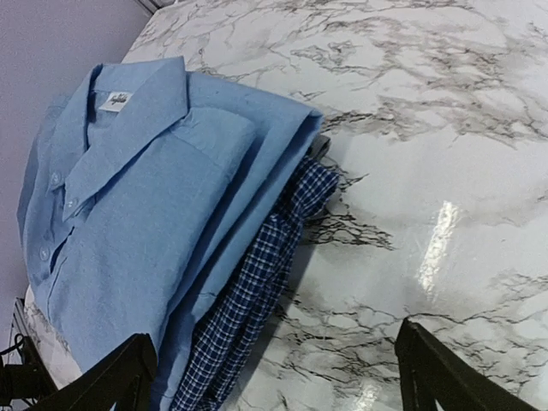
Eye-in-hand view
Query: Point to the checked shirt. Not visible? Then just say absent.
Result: 258,300
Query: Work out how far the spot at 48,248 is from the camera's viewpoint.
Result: approximately 19.2 cm
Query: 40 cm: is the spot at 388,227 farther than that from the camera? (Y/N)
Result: N
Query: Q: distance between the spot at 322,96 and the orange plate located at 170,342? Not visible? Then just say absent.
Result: absent
